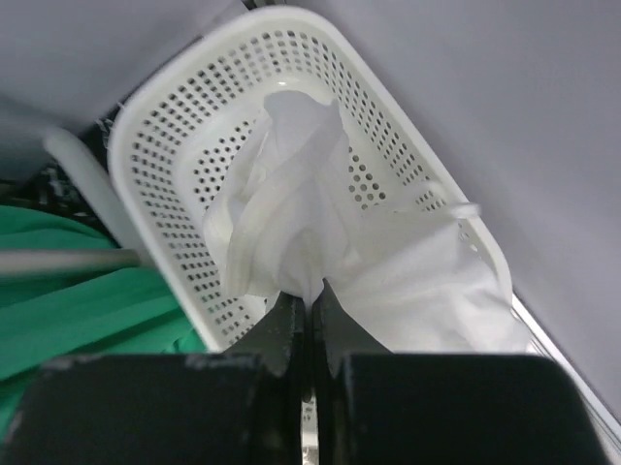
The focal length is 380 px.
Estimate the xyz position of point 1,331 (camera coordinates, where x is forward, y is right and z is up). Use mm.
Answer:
(224, -187, -57)

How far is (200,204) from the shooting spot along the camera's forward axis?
0.419m

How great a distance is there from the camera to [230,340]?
0.339 metres

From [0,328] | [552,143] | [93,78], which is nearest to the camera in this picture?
[552,143]

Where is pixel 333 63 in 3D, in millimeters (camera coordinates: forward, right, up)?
(361, 18, 165)

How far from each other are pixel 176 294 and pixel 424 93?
0.843ft

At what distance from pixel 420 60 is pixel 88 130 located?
1.329 feet

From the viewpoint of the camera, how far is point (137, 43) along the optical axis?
1.267 ft

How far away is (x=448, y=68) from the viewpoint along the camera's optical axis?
0.224m

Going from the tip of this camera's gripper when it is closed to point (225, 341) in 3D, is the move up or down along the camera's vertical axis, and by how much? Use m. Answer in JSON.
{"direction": "down", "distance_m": 0.073}

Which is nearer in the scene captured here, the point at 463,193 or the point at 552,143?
the point at 552,143

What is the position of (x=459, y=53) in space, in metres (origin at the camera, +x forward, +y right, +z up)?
(0.207, 0.080, 0.101)

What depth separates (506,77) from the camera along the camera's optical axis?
0.186 metres

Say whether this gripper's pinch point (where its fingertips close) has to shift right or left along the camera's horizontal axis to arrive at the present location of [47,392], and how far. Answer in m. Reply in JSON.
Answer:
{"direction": "left", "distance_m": 0.021}

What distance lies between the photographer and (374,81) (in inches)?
12.79

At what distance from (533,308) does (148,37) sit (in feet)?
1.560

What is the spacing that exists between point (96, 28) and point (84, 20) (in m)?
0.012

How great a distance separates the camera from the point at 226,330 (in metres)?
0.343

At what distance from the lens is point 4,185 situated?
0.436 metres

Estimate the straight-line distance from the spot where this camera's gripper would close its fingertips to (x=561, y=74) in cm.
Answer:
13.6

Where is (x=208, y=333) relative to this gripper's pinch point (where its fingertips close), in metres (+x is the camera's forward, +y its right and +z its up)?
(0.174, -0.089, -0.063)

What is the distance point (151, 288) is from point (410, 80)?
27.6 centimetres

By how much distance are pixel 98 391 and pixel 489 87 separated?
0.225m

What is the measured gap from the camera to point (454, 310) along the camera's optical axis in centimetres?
29.8

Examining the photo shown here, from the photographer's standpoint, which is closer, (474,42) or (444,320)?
(474,42)

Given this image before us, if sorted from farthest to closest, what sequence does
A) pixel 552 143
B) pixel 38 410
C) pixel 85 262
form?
1. pixel 85 262
2. pixel 552 143
3. pixel 38 410
